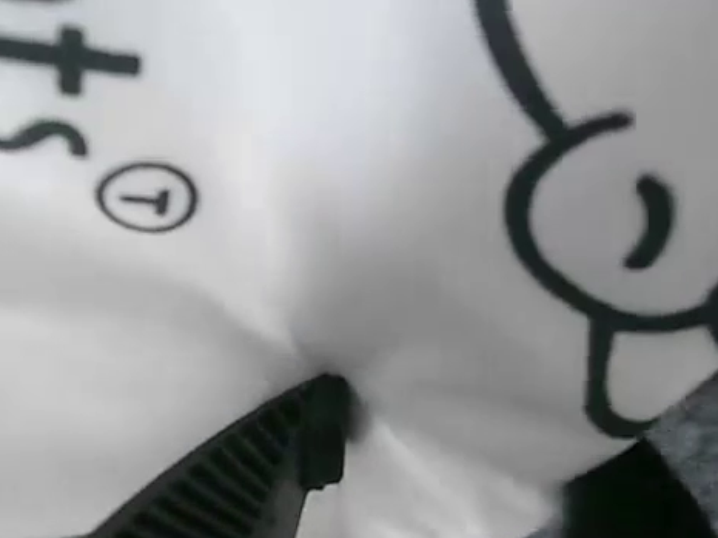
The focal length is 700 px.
Along the viewing direction, how far away is the surface at x=63, y=463 (inches)? Answer in a sentence.
Its depth is about 5.6 inches.
Say the depth of the surface at x=210, y=350. I need it in inches. Tell me briefly.
Looks like 5.0 inches.
How much distance separates the camera from the surface at x=150, y=427 (inches)? Tell me briefly.
Looks like 5.3 inches.
From where the camera stands, is the surface at x=221, y=406 or the surface at x=276, y=506 closer? Answer in a sentence.
Pretty sure it's the surface at x=276, y=506.
